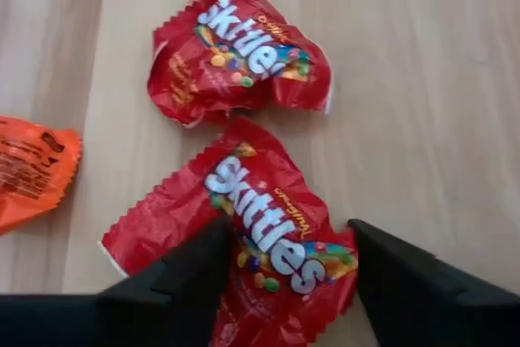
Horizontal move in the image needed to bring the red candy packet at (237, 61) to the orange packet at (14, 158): left.
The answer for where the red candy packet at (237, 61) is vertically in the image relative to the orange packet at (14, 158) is up.
